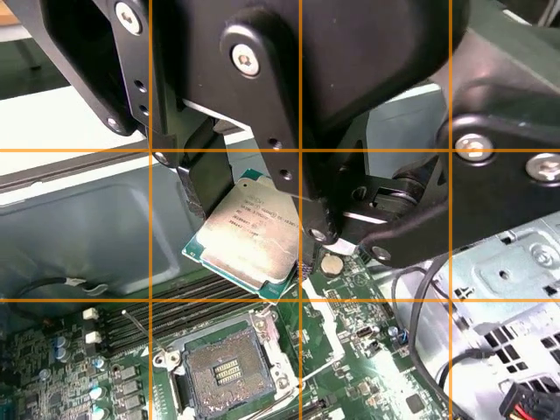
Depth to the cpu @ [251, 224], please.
6.0 in
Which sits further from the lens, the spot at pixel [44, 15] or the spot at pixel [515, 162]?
the spot at pixel [44, 15]
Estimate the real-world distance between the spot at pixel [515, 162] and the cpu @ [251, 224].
4.2 in
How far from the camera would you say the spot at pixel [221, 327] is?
11.0 in
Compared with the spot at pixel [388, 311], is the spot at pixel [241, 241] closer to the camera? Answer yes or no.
yes
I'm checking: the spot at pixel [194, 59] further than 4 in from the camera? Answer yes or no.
no
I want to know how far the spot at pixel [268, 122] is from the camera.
3.0 in
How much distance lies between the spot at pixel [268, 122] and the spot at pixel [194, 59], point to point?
0.9 in
